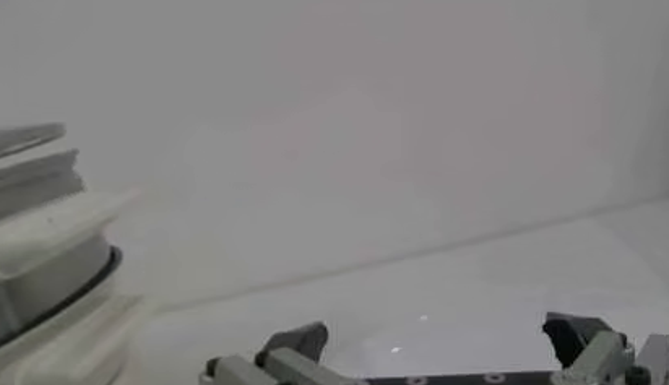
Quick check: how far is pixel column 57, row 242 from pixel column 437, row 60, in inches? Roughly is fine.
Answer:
Approx. 16 in.
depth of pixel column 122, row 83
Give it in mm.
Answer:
Approx. 626 mm.
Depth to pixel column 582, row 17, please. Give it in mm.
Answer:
Approx. 535 mm.
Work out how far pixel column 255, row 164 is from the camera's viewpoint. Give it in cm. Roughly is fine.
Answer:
Approx. 63 cm.
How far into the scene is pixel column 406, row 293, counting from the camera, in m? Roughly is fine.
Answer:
Approx. 0.54 m.
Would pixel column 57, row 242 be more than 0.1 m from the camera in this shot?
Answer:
Yes.
